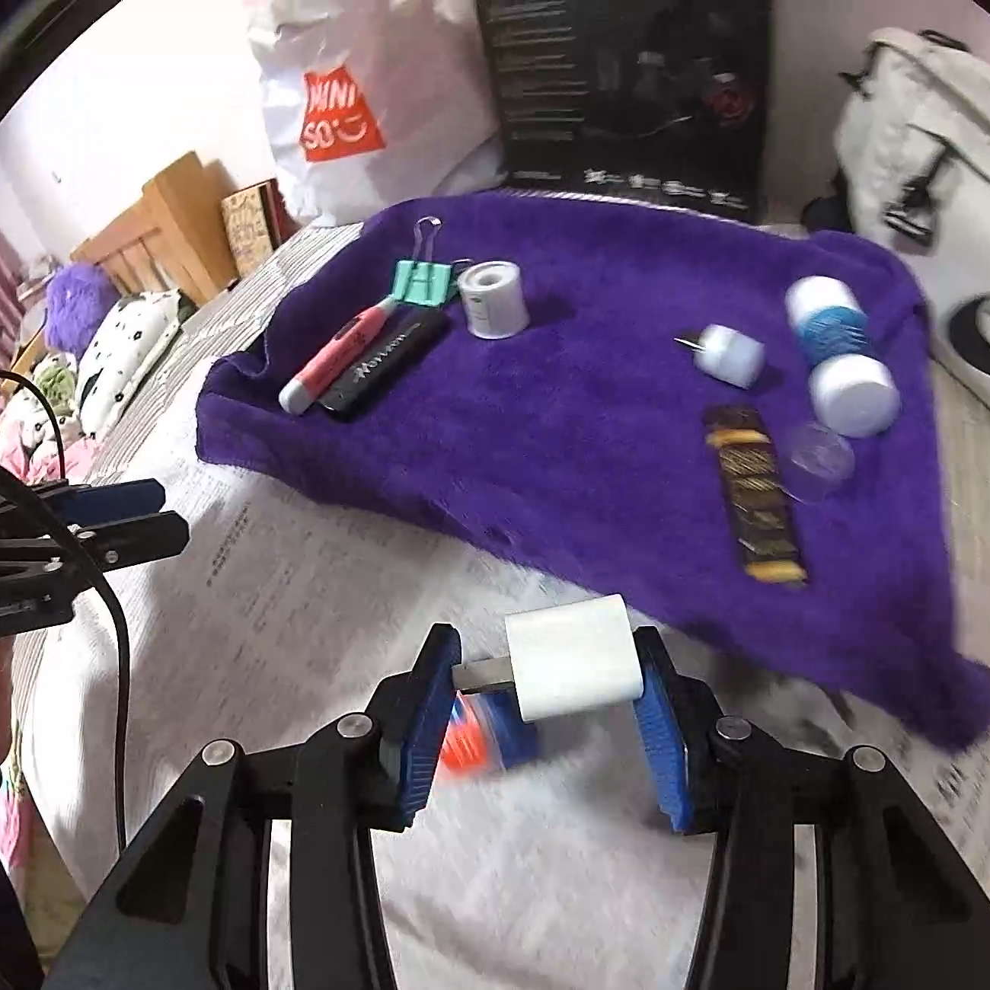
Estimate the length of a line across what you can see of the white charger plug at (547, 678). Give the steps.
True size: about 2.4 cm
Edges: (534, 612), (555, 715)
Size in pixels = sqrt((555 - 534)^2 + (715 - 612)^2) = 105 px
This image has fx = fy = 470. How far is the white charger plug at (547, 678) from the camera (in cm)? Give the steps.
Distance from the camera = focal length * true size / size in pixels = 470 * 2.4 / 105 = 10.7 cm
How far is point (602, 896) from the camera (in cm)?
11.0
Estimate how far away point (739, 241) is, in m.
0.209
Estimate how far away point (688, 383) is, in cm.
19.5
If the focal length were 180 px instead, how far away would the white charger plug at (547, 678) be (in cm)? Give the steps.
Distance from the camera = focal length * true size / size in pixels = 180 * 2.4 / 105 = 4.1 cm
